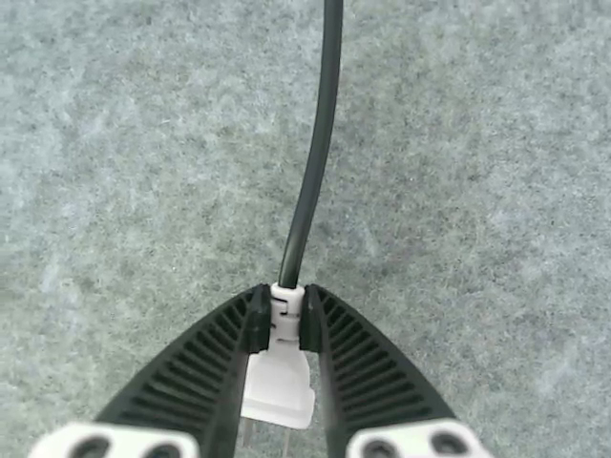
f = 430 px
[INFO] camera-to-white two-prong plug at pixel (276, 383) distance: 0.135 m
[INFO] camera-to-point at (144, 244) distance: 0.172 m
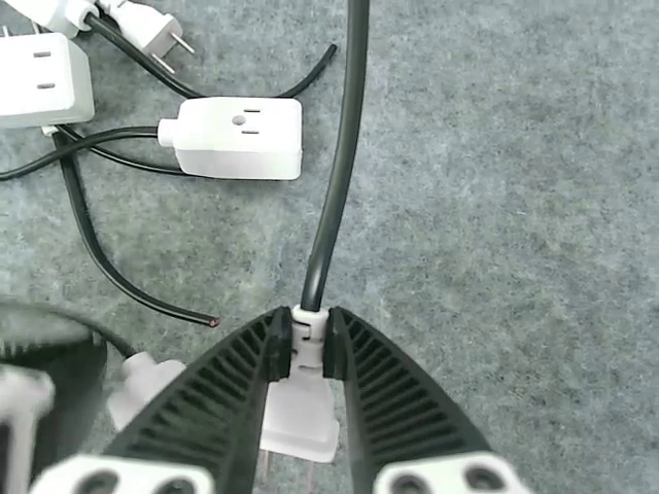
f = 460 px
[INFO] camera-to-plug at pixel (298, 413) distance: 0.125 m
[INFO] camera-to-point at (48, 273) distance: 0.198 m
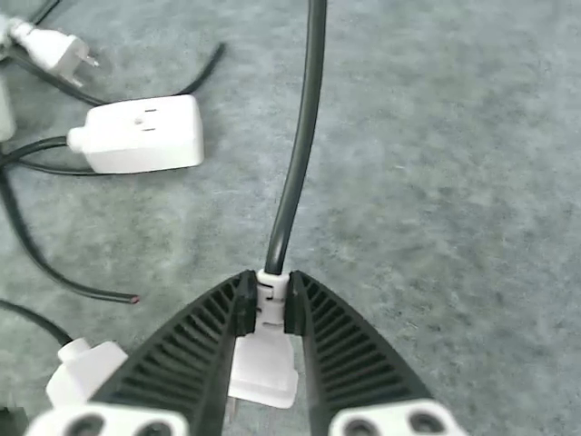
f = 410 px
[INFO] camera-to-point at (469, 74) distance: 0.213 m
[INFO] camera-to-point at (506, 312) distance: 0.194 m
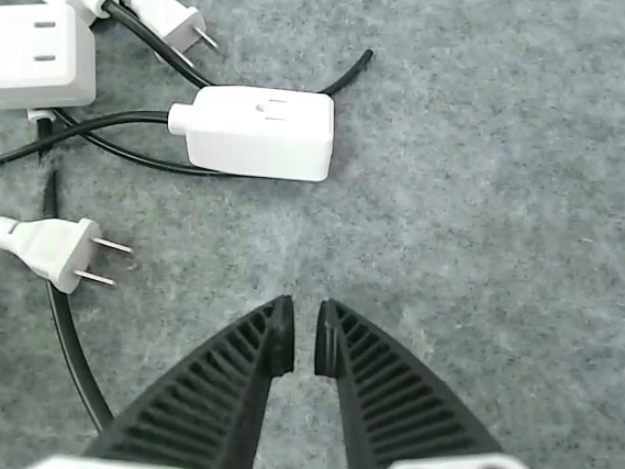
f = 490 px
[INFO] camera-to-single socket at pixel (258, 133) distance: 0.168 m
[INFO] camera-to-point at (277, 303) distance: 0.125 m
